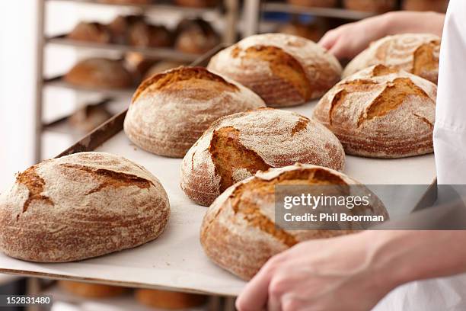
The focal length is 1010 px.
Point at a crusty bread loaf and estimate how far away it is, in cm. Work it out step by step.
Pixel: (255, 218)
Edges: (203, 245), (352, 180)
Apparent span = sqrt((352 - 203)^2 + (245 - 180)^2) = 163 px
Physical span: about 20.0 cm
Depth = focal length * physical span / apparent span = 1010 * 20.0 / 163 = 123.9 cm
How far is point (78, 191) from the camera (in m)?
1.279
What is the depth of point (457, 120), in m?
1.306
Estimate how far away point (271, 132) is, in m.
1.400
